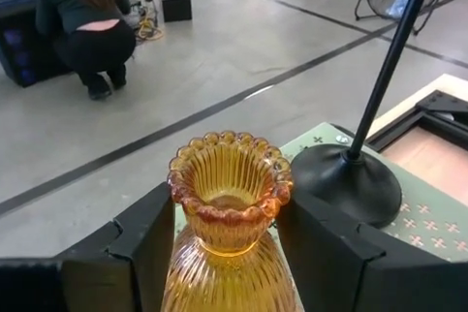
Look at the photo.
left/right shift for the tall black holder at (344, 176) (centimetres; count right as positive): +8
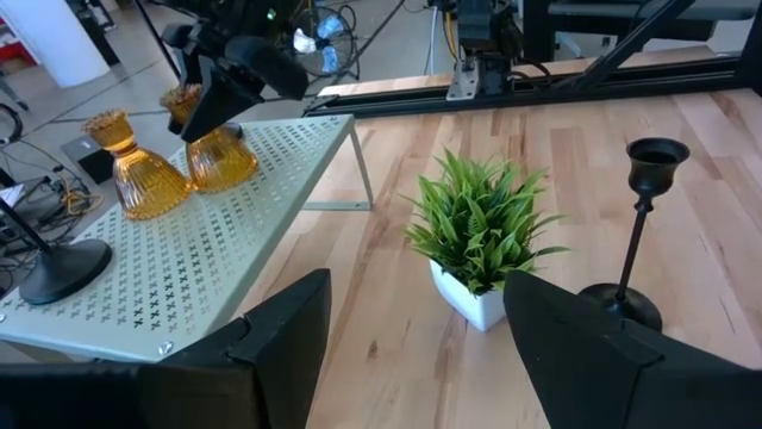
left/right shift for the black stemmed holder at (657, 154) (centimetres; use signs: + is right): +16
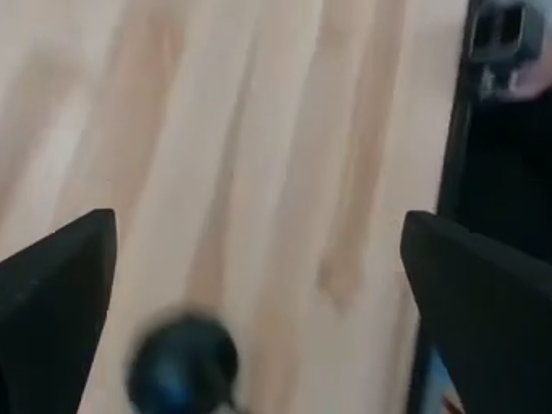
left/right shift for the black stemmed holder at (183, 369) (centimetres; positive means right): -3
